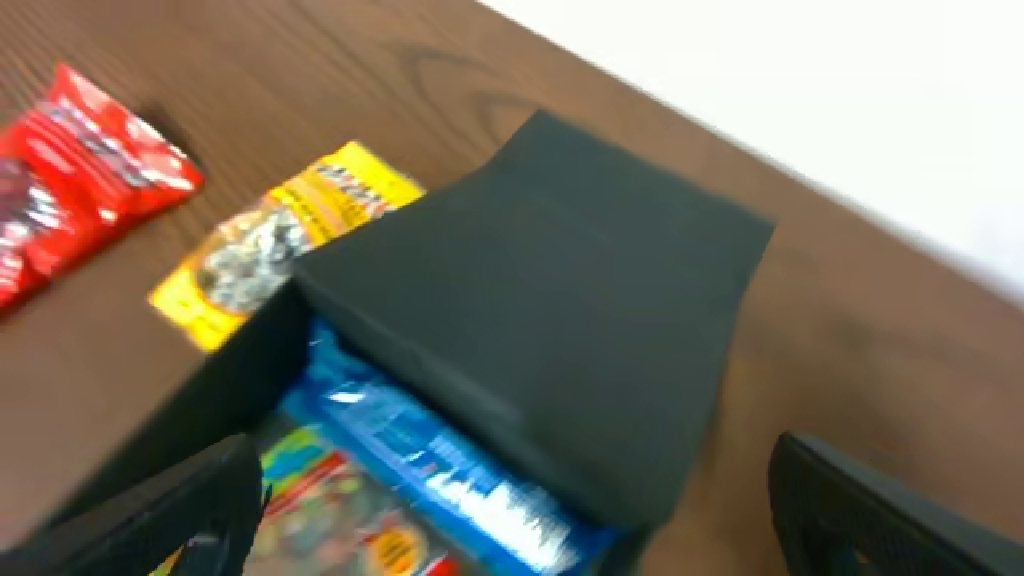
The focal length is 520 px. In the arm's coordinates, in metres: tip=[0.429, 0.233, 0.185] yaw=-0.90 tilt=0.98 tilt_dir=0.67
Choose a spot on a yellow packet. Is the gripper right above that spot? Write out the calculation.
Yellow packet: at (349, 189)
Where the gripper would land: (507, 549)
Gap right in the image ≈ -0.100 m
Gap up in the image ≈ 0.203 m
Image right, in the arm's axes = (cos(yaw), sin(yaw)) = (cos(-0.90), sin(-0.90)) = (0.622, -0.783)
Image up, in the arm's axes = (-sin(yaw), cos(yaw)) = (0.783, 0.622)
Move = gap right · image right + gap up · image up = -0.100 · (0.622, -0.783) + 0.203 · (0.783, 0.622) = (0.097, 0.205) m
Target = tip + move = (0.429, 0.233) + (0.097, 0.205) = (0.526, 0.438) m
Distance to move = √(0.097² + 0.205²) = 0.227 m
Lined up (within 0.02 m)? 0.227 ≥ 0.02, so no
